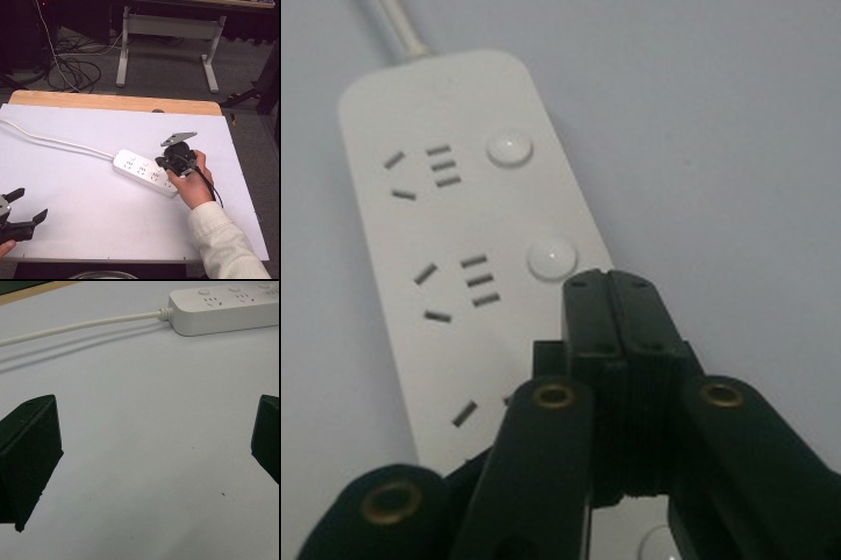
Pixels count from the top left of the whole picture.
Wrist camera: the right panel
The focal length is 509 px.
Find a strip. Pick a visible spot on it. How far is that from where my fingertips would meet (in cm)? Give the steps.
Where the fingertips would meet: pixel (588, 309), depth ≈ 11.2 cm
Strip: pixel (440, 234), depth ≈ 15.0 cm
Ahead = object depth − fingertip depth = 15.0 − 11.2 = 3.8 cm
Right of the fingertips ≈ -4.1 cm
Down from the fingertips ≈ -2.0 cm
Distance = √(ahead² + right² + down²) = √(3.8² + (-4.1)² + (-2.0)²) = 5.9 cm
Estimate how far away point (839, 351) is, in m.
0.17
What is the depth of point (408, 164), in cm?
15.9
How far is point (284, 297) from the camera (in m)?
0.17
